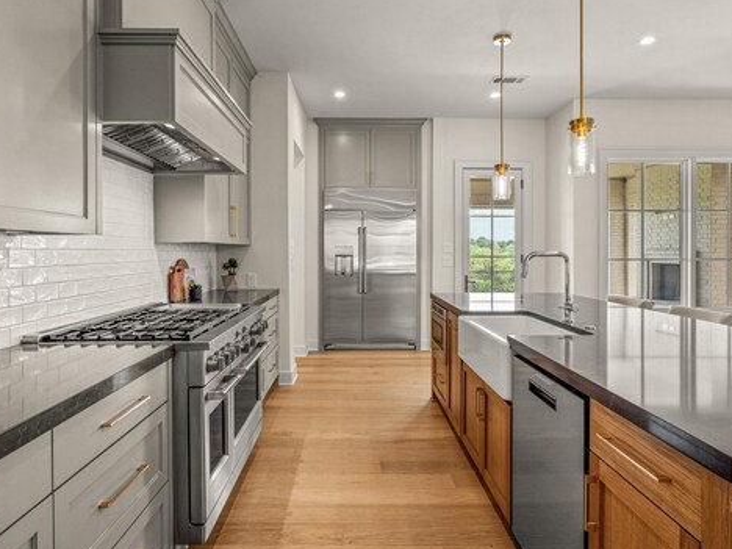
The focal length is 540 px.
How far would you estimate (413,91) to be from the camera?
534cm

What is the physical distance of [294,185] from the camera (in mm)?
5537

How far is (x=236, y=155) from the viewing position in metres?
2.96

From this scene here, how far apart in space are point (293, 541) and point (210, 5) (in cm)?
294

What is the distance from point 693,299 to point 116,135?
229 inches

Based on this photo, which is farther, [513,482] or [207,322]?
[207,322]

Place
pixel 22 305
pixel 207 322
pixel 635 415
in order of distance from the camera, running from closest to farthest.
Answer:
pixel 635 415 → pixel 22 305 → pixel 207 322

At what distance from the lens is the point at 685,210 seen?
18.9 feet

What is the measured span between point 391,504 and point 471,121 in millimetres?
5025

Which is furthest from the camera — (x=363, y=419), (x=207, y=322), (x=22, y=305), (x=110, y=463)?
(x=363, y=419)

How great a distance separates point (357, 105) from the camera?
583 cm

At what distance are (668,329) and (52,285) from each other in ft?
8.10

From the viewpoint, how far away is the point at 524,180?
6.60m

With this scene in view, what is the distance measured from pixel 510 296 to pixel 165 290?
2.45m

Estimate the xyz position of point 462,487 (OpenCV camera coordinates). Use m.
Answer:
(0.49, 1.09, 2.80)

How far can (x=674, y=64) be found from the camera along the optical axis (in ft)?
15.3

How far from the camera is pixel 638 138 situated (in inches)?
225

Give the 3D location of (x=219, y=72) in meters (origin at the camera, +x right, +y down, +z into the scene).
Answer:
(-0.97, -1.33, 3.53)

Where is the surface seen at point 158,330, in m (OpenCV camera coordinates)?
(-0.84, 0.23, 2.17)

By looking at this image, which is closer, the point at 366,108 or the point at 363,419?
the point at 363,419

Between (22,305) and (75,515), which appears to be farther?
(22,305)

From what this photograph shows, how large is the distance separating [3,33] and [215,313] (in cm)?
165

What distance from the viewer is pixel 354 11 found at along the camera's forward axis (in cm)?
356
